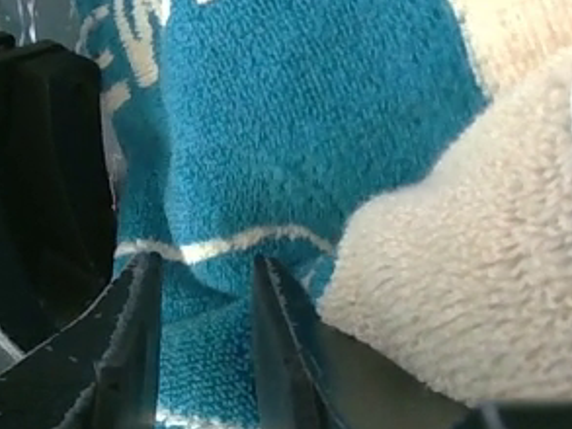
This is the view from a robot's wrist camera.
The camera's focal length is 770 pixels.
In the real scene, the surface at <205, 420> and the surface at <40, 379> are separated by 6.4 centimeters, point to point.
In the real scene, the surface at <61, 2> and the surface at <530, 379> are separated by 23.3 centimeters, point to point.
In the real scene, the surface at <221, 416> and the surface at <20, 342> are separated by 6.5 centimeters, point to point.
